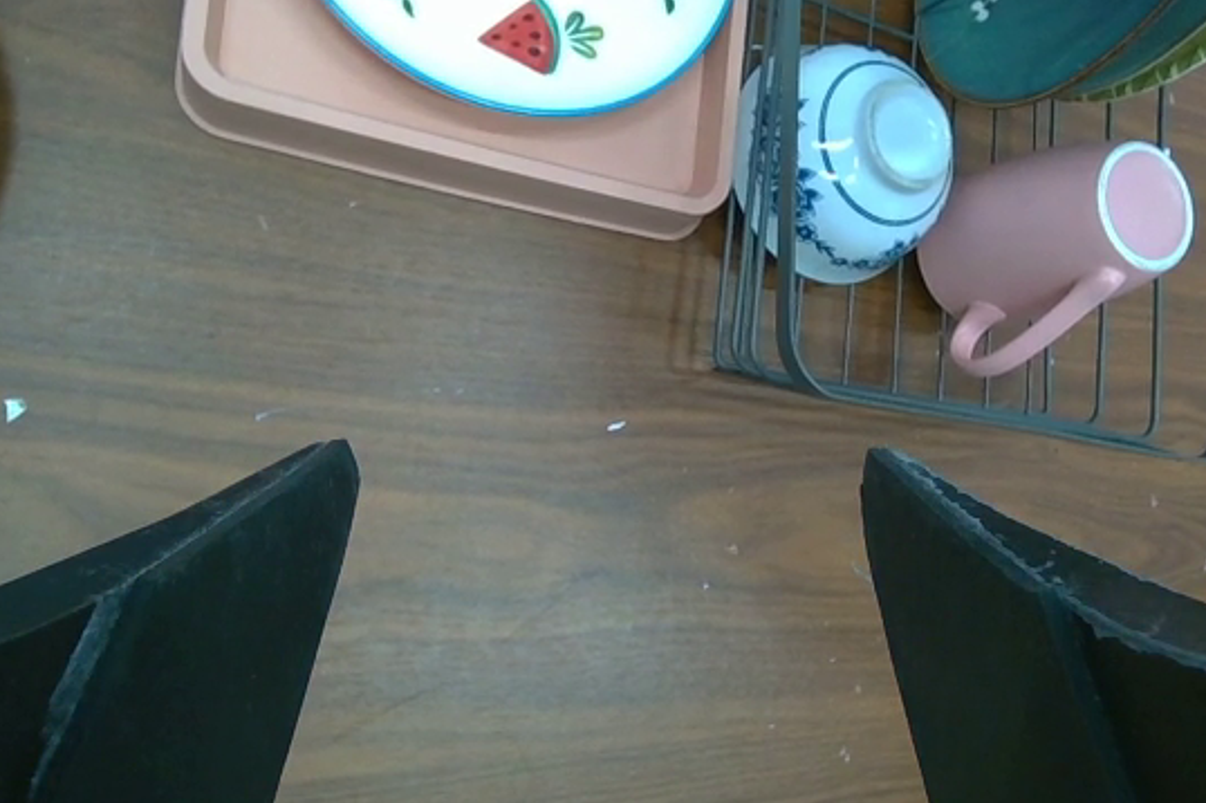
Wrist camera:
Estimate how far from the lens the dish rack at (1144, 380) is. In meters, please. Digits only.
0.546
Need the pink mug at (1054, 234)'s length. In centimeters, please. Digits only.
12.3
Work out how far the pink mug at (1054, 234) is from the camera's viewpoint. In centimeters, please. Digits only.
38.8
